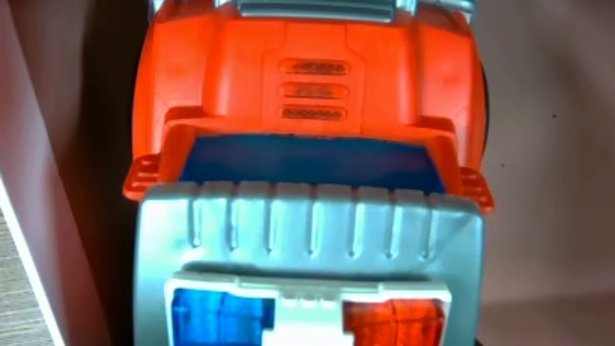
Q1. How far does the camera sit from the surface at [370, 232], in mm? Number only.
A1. 60

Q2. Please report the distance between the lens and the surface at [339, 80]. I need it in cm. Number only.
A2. 7.4

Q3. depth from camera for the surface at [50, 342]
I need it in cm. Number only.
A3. 19.4

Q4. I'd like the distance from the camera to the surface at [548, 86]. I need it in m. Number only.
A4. 0.154

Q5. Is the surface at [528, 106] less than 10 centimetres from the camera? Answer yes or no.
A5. No.

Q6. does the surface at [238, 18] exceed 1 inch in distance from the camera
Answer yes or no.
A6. Yes.

